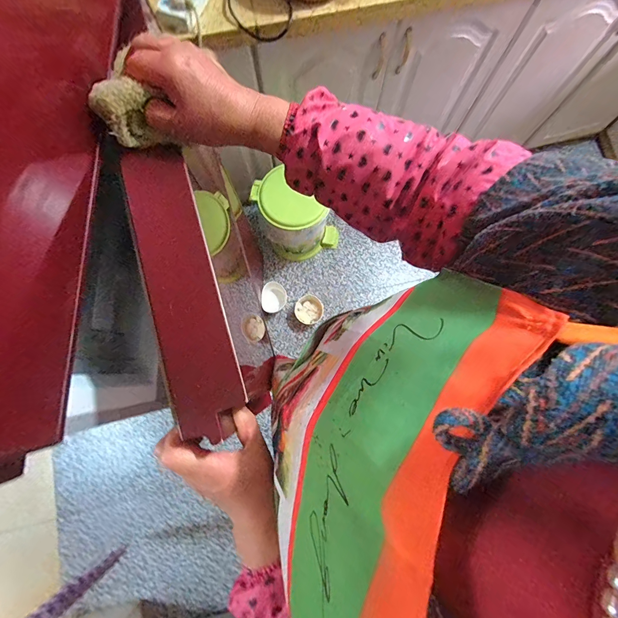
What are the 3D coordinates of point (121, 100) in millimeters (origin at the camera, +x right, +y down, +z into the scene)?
(-174, -194, 293)

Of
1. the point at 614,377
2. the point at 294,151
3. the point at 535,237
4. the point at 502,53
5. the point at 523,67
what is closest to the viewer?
the point at 614,377

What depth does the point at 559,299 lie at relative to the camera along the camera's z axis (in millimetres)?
163

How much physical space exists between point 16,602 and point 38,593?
0.290 ft

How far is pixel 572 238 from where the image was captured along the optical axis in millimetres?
160

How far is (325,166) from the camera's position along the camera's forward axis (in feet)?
1.02

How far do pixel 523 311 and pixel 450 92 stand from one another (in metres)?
1.24

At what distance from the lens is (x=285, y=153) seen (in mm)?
317

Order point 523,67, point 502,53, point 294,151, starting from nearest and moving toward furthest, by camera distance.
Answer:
point 294,151 < point 502,53 < point 523,67

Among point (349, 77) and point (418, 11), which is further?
point (349, 77)

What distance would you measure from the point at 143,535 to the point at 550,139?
265.6 centimetres

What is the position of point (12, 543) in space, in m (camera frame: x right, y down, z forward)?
(-1.311, 1.037, 1.395)

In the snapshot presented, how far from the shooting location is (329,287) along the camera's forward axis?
4.772ft

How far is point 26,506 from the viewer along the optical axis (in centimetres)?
143.8

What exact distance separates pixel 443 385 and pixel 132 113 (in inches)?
13.98

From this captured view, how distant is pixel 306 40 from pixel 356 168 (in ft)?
2.15

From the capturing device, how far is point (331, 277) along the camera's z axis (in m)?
1.46

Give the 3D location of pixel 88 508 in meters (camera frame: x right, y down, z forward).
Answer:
(-0.929, 0.841, 1.329)

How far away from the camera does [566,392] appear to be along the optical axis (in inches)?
4.11

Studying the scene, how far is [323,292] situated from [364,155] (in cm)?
115.6

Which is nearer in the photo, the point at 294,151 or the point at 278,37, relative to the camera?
the point at 294,151

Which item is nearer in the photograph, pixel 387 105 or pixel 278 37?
pixel 278 37

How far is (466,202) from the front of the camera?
26.1cm
